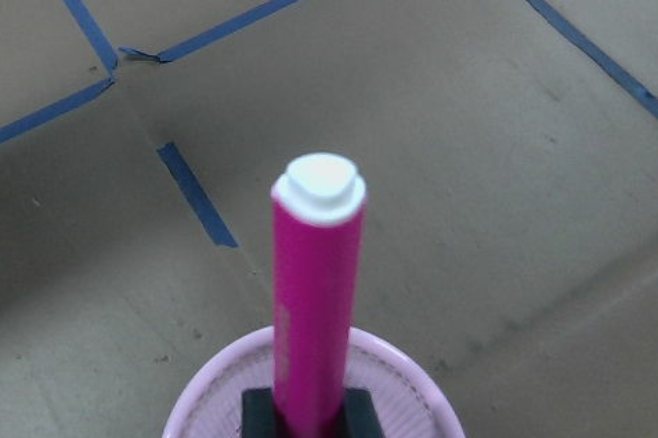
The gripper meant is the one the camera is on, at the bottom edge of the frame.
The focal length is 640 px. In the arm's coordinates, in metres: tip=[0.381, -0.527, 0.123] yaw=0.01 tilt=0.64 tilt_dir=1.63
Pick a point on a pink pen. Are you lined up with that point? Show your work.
Pink pen: pixel (314, 325)
Going straight down, the gripper lands at: (306, 435)
Error right in the image ≈ 0.001 m
Error up in the image ≈ 0.008 m
Image right, in the arm's axes = (cos(yaw), sin(yaw)) = (cos(0.01), sin(0.01)) = (1.000, 0.010)
Image up, in the arm's axes = (-sin(yaw), cos(yaw)) = (-0.010, 1.000)
Move = error right × image right + error up × image up = 0.001 × (1.000, 0.010) + 0.008 × (-0.010, 1.000) = (0.001, 0.008) m
New position = tip + move = (0.381, -0.527) + (0.001, 0.008) = (0.382, -0.519) m
Length of the move = √(0.001² + 0.008²) = 0.008 m
Lined up (within 0.02 m)? 0.008 < 0.02, so yes
